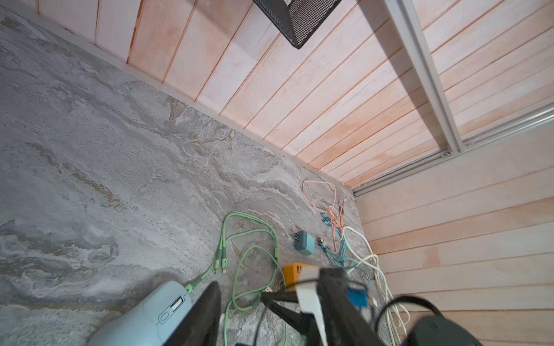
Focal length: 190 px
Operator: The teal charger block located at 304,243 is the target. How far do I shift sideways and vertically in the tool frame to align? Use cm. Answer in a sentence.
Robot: The in-plane displacement from the gripper axis to the teal charger block located at 304,243 amounts to 7.6 cm right and 24.5 cm down.
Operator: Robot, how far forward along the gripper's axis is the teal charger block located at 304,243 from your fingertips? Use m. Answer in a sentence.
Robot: The approach depth from the fingertips to the teal charger block located at 304,243 is about 0.275 m.
